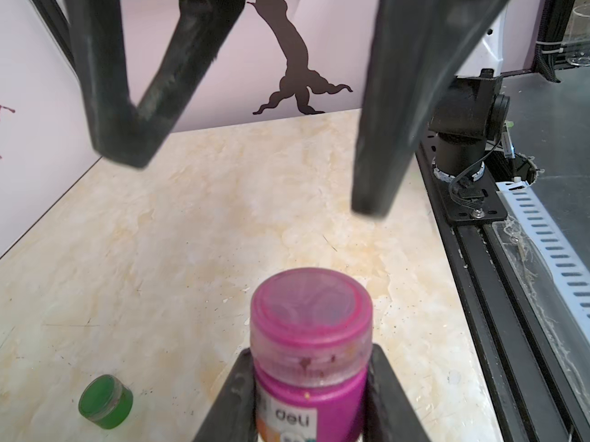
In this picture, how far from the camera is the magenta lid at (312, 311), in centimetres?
The camera is 8.0 centimetres from the magenta lid at (312, 311).
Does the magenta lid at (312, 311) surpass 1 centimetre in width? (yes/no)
yes
